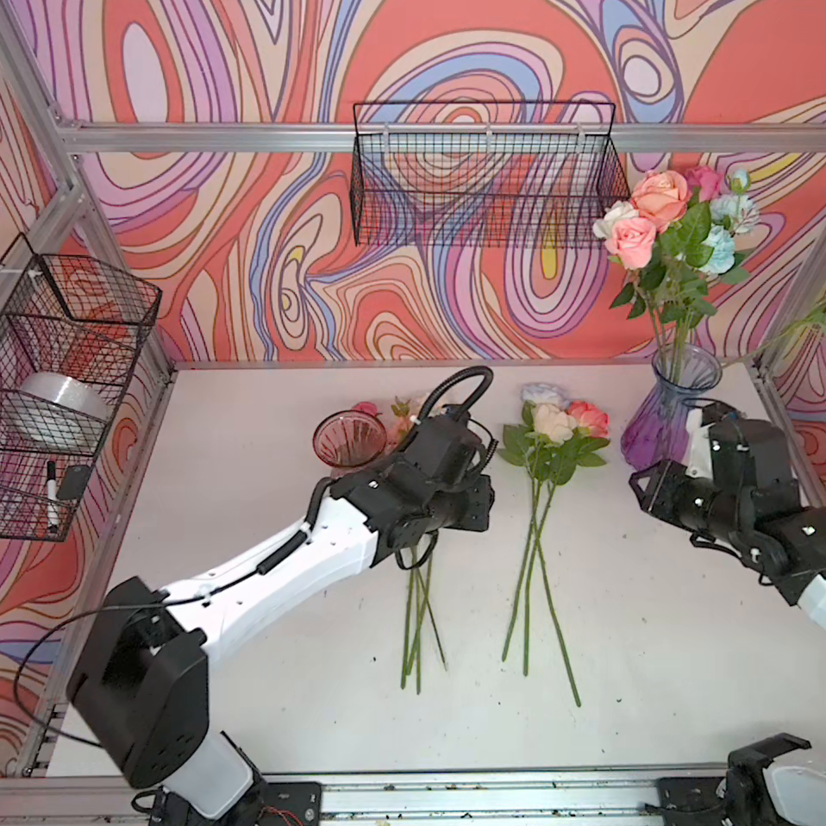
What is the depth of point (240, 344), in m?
1.236
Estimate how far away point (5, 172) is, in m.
0.823
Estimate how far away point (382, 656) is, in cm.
87.4
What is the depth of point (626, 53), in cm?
87.3
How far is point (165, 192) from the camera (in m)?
0.998
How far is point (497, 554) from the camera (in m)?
0.976
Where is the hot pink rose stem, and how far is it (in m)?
(707, 183), 0.881 m
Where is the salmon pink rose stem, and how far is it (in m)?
(660, 197), 0.779 m
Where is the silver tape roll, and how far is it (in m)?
(51, 395), 0.749 m
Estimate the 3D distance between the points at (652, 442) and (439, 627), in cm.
44.9
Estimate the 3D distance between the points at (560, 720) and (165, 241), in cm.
95.9
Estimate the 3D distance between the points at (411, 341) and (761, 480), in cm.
78.4
